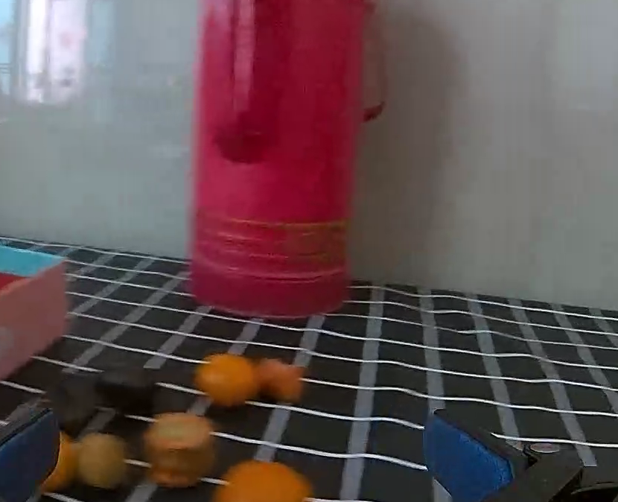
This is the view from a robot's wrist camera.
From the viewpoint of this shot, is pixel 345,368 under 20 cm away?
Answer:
no
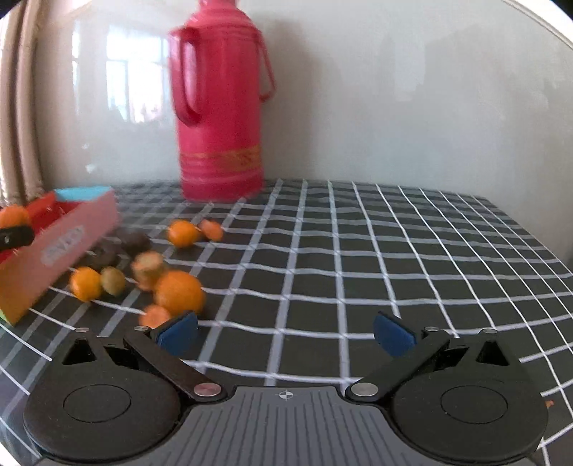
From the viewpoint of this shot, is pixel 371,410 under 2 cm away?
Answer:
no
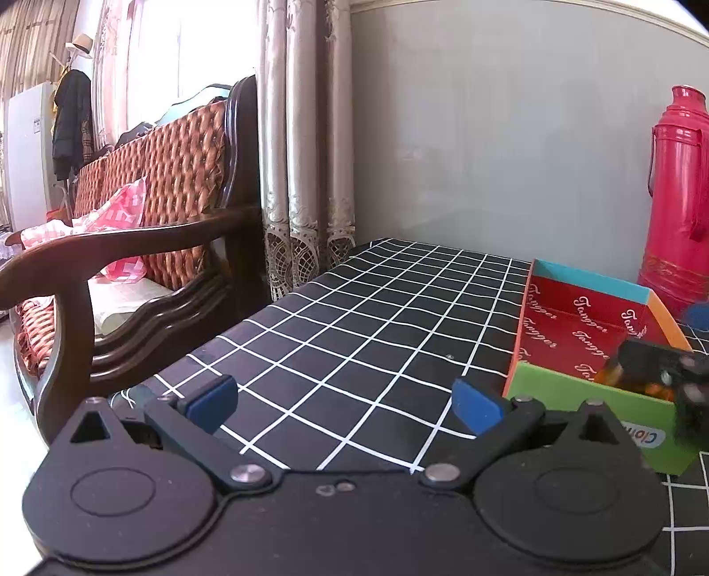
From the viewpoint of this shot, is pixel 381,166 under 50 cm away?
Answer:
no
